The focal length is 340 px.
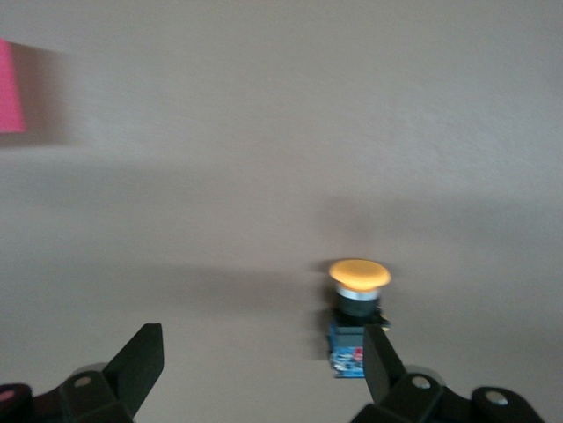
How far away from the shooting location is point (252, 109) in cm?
23.0

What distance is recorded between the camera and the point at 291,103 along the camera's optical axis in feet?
0.754

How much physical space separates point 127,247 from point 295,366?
0.153 m

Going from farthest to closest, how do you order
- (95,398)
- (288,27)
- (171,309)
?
(171,309) > (288,27) > (95,398)

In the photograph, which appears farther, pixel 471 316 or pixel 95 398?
pixel 471 316

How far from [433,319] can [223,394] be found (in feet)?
0.561

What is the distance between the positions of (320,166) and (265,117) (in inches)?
1.99

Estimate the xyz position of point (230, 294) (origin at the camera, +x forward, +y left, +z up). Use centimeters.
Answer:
(25.0, 3.9, -5.8)

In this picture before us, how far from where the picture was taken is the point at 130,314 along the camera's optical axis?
25.1cm

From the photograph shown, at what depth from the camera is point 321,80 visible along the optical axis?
0.748 feet

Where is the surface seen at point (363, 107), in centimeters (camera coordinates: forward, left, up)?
(23.1, -5.4, 7.3)

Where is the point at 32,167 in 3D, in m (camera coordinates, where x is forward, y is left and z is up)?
(0.231, 0.173, 0.032)

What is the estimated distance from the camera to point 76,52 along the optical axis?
0.220 meters

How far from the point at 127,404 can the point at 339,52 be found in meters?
0.223

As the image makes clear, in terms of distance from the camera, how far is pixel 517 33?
0.742 feet

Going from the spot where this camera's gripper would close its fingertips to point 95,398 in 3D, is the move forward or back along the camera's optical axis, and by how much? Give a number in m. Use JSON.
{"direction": "back", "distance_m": 0.066}

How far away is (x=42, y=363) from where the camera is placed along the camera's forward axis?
25.5cm

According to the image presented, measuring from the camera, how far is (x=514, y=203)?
0.244 metres

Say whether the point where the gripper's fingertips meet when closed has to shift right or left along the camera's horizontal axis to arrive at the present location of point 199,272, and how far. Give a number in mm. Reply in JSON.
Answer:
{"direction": "left", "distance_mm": 51}

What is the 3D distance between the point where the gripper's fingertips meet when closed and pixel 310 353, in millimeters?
109

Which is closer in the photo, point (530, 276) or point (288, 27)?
point (288, 27)

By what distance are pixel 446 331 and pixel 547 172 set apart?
0.137 metres

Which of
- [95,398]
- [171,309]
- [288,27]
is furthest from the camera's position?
[171,309]

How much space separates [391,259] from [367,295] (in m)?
0.039

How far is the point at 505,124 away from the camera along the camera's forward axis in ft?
0.772

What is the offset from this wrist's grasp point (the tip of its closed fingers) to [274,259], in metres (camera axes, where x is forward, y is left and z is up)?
(0.083, -0.004, 0.030)
